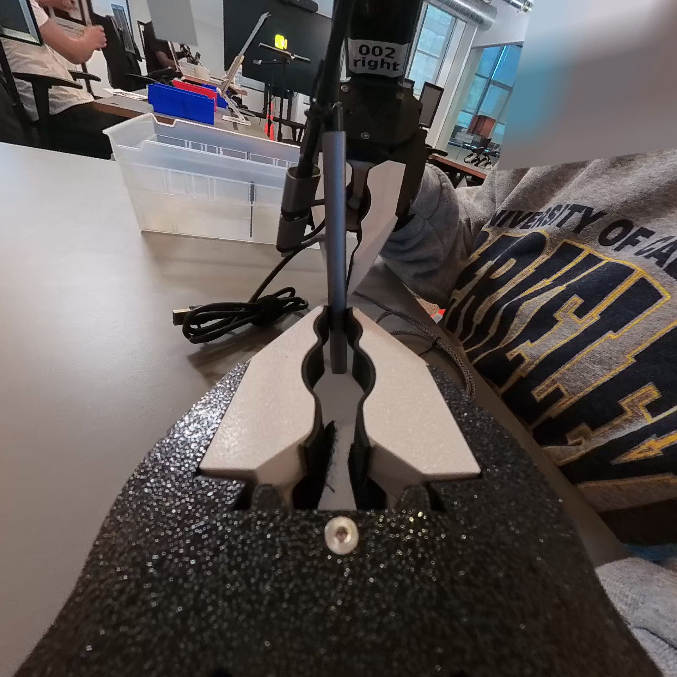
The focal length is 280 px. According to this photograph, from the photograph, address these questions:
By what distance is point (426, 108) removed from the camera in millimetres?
2724

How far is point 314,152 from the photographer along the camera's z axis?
128 mm

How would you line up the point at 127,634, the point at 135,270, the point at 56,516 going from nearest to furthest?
1. the point at 127,634
2. the point at 56,516
3. the point at 135,270

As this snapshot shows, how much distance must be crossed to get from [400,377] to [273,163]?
21.36 inches

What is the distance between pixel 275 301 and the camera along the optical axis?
0.26 meters

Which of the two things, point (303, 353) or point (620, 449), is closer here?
point (303, 353)

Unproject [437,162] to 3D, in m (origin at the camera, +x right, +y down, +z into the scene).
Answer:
(0.999, -1.769, 2.859)

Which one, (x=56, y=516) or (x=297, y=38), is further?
(x=297, y=38)

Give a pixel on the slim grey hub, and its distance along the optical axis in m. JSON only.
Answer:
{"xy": [335, 238], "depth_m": 0.114}

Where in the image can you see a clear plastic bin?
[201, 176]

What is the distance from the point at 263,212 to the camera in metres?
0.37

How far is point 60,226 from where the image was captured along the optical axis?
0.32 m

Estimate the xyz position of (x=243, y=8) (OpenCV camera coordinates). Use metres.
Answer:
(-1.281, -4.451, 3.829)

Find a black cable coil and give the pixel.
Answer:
[238, 318]

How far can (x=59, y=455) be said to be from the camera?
0.15m

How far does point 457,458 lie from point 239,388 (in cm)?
6.2

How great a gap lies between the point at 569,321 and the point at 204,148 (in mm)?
561

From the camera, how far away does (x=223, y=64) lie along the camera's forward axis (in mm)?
4366

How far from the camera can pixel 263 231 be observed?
38.7cm

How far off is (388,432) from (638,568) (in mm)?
198
